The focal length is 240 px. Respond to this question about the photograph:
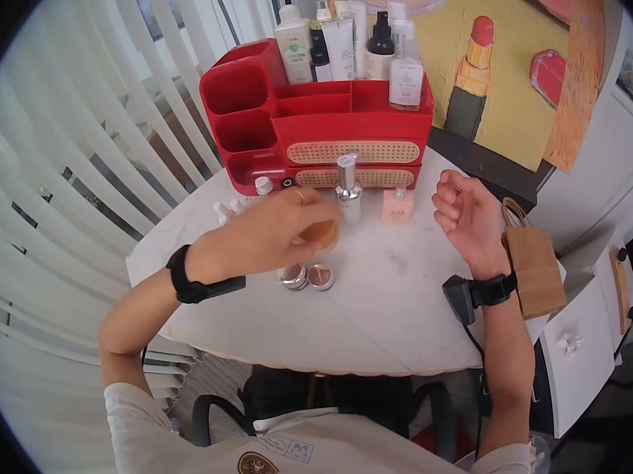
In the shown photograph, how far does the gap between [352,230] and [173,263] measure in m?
0.278

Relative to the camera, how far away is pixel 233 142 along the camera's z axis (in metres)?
0.388

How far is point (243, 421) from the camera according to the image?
537 millimetres

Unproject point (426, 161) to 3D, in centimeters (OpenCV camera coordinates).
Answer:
(21.8, -15.1, 43.8)

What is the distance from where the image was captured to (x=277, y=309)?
1.179 ft

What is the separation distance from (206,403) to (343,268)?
0.479 m

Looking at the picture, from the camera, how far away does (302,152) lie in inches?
13.79

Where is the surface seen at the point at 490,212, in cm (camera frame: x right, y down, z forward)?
(19.9, -2.8, 22.8)

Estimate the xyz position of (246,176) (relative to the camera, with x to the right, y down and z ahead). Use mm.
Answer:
(-138, -118, 456)

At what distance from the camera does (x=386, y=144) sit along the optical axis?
1.034 ft

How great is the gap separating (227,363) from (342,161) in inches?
43.83

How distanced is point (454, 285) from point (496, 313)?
0.235ft

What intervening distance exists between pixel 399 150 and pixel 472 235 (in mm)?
157

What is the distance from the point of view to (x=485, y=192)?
227mm

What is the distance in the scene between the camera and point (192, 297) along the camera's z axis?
0.220m

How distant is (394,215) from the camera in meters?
0.366

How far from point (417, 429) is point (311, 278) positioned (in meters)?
1.025

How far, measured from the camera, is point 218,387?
0.937 m
